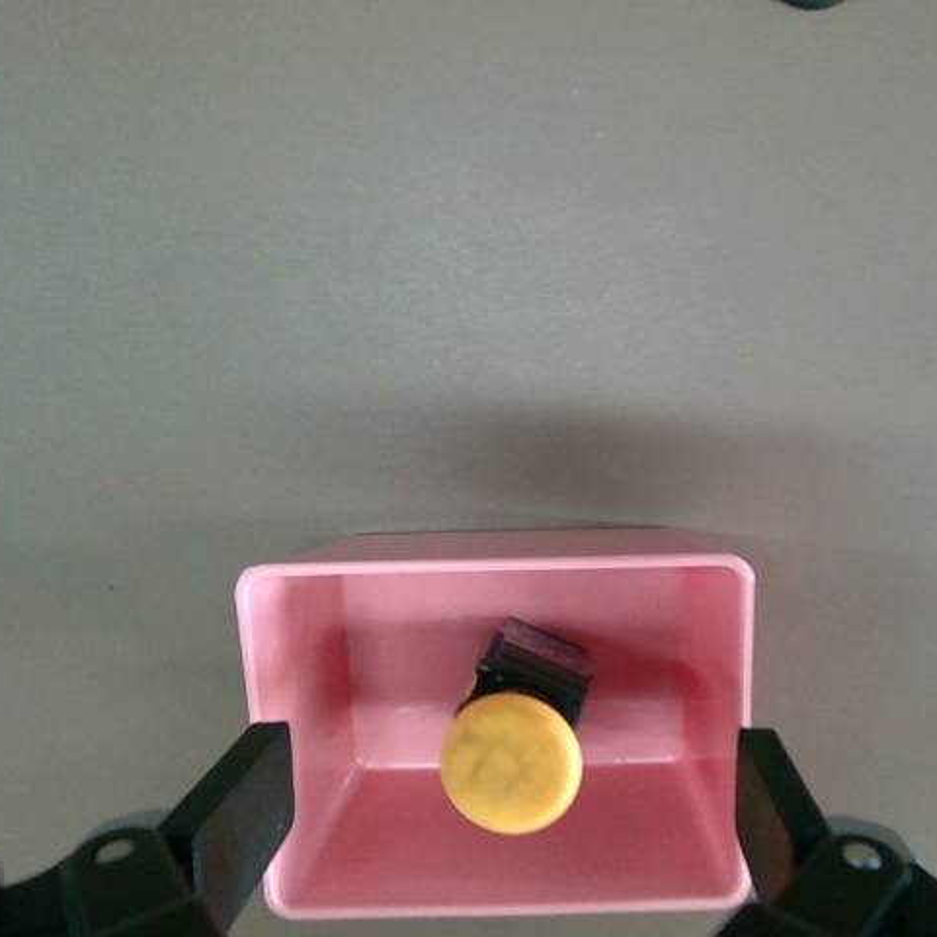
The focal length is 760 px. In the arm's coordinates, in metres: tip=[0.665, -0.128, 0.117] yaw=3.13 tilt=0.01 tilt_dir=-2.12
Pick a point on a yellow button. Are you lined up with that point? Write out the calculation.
Yellow button: pixel (512, 760)
Spot straight below the gripper: (537, 598)
Error right in the picture ≈ -0.005 m
Error up in the picture ≈ -0.023 m
Picture right, in the arm's axes = (cos(yaw), sin(yaw)) = (cos(3.13), sin(3.13)) = (-1.000, 0.012)
Picture up, in the arm's axes = (-sin(yaw), cos(yaw)) = (-0.012, -1.000)
Move = error right × picture right + error up × picture up = -0.005 × (-1.000, 0.012) + (-0.023) × (-0.012, -1.000) = (0.005, 0.023) m
Goal = tip + move = (0.665, -0.128) + (0.005, 0.023) = (0.670, -0.105) m
Length of the move = √(0.005² + 0.023²) = 0.024 m
Lined up (within 0.02 m)? 0.024 ≥ 0.02, so no
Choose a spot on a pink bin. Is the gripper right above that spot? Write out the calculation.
Pink bin: pixel (367, 629)
Spot straight below the gripper: (537, 598)
Error right in the picture ≈ -0.063 m
Error up in the picture ≈ -0.012 m
Picture right, in the arm's axes = (cos(yaw), sin(yaw)) = (cos(3.13), sin(3.13)) = (-1.000, 0.012)
Picture up, in the arm's axes = (-sin(yaw), cos(yaw)) = (-0.012, -1.000)
Move = error right × picture right + error up × picture up = -0.063 × (-1.000, 0.012) + (-0.012) × (-0.012, -1.000) = (0.063, 0.011) m
Goal = tip + move = (0.665, -0.128) + (0.063, 0.011) = (0.728, -0.117) m
Length of the move = √(0.063² + 0.011²) = 0.064 m
Lined up (within 0.02 m)? 0.064 ≥ 0.02, so no
